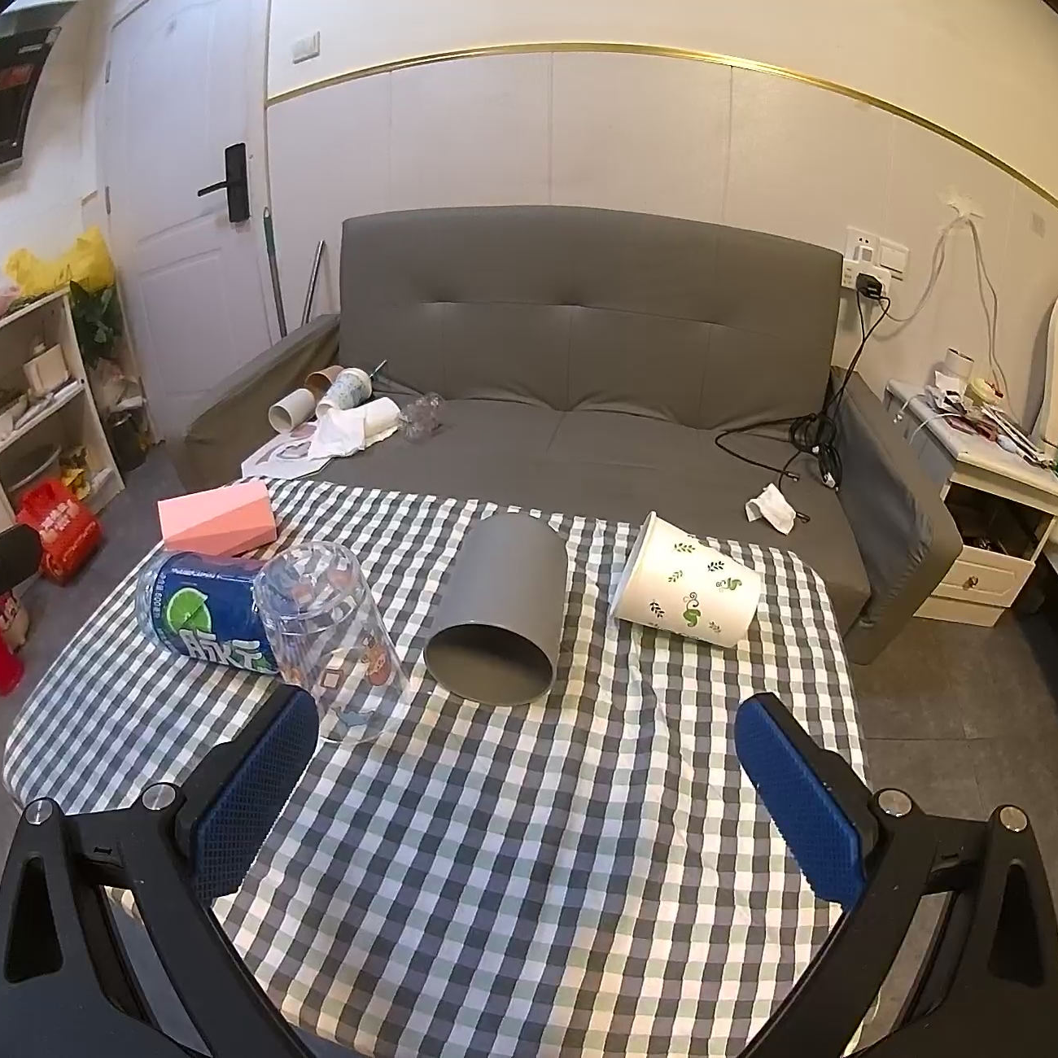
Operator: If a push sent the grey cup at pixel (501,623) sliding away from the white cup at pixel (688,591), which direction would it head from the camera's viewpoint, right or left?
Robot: Left.
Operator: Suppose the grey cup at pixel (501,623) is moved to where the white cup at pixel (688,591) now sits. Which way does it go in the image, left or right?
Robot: Right.
